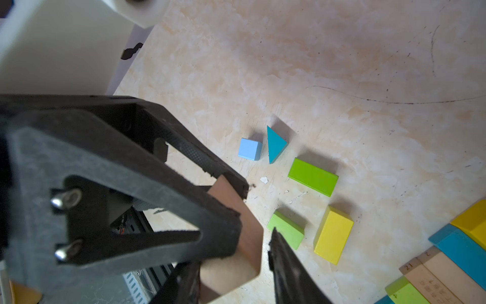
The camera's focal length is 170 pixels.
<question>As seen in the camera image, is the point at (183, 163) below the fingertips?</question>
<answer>no</answer>
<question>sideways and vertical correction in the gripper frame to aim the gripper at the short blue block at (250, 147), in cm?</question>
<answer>right 2.0 centimeters, then down 3.6 centimeters</answer>
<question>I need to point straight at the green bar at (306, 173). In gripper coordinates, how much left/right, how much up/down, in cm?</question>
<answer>right 9.7 centimeters, then down 5.2 centimeters</answer>
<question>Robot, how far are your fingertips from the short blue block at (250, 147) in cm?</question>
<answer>roughly 19.0 centimeters</answer>
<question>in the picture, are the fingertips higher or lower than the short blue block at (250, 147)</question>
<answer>lower</answer>
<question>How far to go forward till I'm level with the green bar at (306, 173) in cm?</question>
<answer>roughly 14.0 centimeters</answer>
